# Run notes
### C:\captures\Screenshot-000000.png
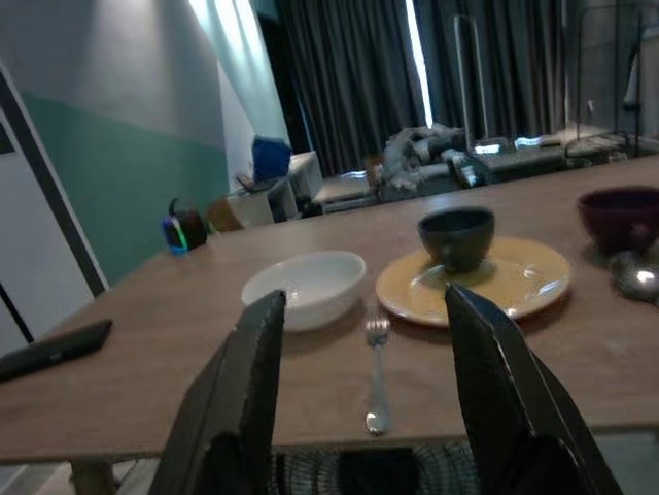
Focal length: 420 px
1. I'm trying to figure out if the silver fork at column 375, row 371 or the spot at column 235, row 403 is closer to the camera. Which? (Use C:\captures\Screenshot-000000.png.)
The spot at column 235, row 403.
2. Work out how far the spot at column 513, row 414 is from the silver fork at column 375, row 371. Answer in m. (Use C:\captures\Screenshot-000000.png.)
0.361 m.
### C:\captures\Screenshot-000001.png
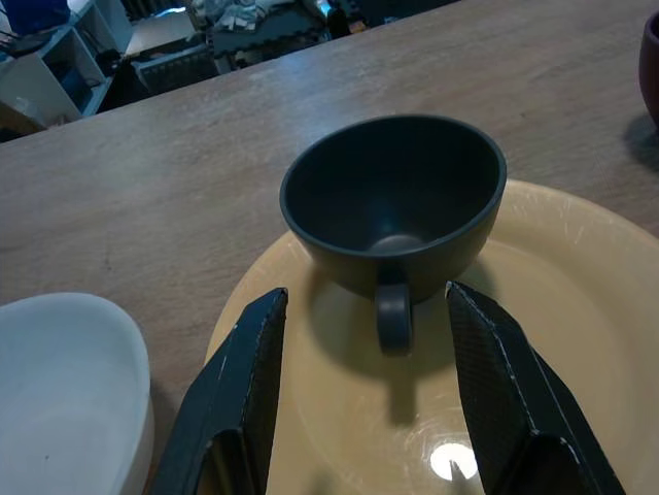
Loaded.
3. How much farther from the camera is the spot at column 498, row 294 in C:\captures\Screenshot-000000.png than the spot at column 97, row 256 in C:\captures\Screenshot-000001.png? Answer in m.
0.168 m.
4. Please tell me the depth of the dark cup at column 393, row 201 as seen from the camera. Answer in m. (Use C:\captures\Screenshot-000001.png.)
0.245 m.
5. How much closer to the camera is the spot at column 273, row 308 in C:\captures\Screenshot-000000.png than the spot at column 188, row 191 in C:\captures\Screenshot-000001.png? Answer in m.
0.264 m.
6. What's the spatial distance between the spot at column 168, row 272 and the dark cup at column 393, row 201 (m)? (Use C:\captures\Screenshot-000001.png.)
0.163 m.
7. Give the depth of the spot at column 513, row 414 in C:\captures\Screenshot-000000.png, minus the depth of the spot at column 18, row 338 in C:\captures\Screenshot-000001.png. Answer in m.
-0.153 m.
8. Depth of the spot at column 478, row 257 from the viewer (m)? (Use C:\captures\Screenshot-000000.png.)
0.532 m.
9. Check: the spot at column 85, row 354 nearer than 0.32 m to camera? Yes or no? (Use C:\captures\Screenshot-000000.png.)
No.
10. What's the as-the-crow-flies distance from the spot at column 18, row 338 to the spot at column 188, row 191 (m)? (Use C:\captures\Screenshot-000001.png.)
0.173 m.
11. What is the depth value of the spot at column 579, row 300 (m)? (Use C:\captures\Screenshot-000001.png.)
0.197 m.
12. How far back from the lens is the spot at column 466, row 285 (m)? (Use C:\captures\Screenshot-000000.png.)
0.525 m.
